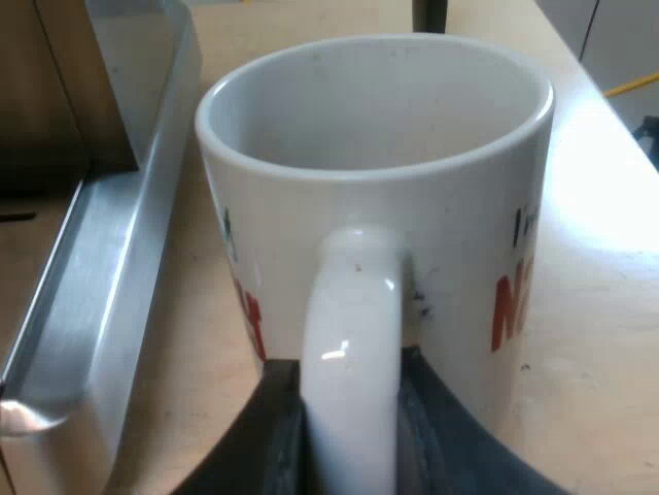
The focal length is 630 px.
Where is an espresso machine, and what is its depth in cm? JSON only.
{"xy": [99, 74], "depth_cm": 24.8}
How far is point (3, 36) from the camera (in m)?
0.231
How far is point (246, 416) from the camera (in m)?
0.087
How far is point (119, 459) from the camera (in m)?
0.235
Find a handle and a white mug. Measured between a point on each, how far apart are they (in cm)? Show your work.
Handle: at (351, 348), depth ≈ 9.9 cm
White mug: at (344, 253), depth ≈ 11.9 cm
Offset in the image plane ≈ 1.5 cm
Depth offset = 11.9 − 9.9 = 2.0 cm
Total distance = √(offset in the image plane² + depth offset²) = √(1.5² + 2.0²) = 2.5 cm
